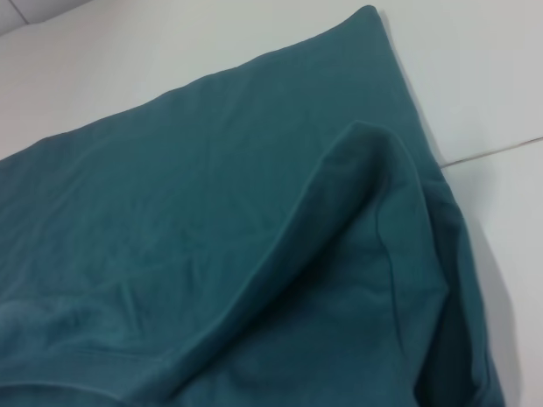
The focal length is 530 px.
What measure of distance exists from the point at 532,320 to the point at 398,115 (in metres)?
0.177

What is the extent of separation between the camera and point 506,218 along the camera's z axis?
28.1 centimetres

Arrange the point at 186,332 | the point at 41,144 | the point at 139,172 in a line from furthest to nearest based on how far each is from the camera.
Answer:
the point at 41,144 > the point at 139,172 > the point at 186,332

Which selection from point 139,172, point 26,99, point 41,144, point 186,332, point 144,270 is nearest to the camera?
point 186,332

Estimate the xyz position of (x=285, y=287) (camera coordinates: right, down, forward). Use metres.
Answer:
(0.008, 0.046, 0.287)

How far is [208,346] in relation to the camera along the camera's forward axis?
0.935ft

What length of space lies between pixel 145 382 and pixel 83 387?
0.042 metres

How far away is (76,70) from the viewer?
0.670 metres

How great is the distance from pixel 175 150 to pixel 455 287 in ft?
0.899

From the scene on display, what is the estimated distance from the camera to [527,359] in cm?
23.0

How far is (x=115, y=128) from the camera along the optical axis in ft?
1.716

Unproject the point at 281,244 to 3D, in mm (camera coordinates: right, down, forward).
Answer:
(5, 21, 271)

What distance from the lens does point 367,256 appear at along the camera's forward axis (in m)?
0.279

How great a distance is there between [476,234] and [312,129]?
0.158 m

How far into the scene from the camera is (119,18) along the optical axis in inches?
29.06

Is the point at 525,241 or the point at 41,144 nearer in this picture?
the point at 525,241

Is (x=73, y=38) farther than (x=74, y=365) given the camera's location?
Yes

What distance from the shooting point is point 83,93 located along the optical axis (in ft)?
2.020

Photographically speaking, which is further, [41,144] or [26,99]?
[26,99]

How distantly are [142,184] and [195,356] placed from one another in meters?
0.192

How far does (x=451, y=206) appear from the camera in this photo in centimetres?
28.6

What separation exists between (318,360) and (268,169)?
162mm

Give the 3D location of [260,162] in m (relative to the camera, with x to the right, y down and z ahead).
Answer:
(-0.008, -0.031, 0.394)
